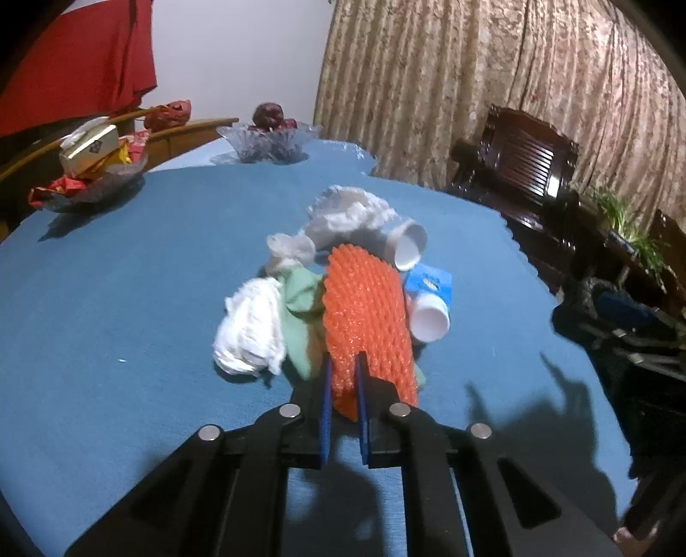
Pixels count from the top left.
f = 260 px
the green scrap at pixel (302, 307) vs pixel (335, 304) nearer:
Pixel (335, 304).
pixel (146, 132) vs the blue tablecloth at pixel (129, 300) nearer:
The blue tablecloth at pixel (129, 300).
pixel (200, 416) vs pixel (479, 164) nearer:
Pixel (200, 416).
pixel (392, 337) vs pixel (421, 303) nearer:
Pixel (392, 337).
